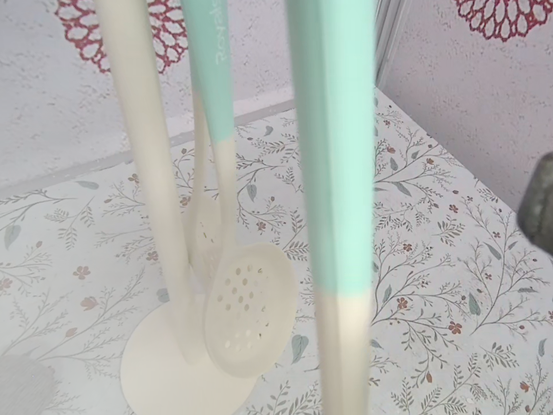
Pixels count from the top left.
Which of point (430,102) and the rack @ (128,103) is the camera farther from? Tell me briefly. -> Point (430,102), by depth.
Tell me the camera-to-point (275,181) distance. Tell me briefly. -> 592 mm from the camera.
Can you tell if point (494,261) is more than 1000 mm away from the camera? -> Nope.
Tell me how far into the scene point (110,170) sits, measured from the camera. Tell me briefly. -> It's 581 mm away.
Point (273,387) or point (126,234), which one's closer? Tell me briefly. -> Point (273,387), I think.
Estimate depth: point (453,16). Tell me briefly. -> 649 mm, roughly.
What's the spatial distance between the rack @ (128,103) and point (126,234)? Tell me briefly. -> 360 mm or so.
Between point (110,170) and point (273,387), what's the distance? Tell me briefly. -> roughly 355 mm
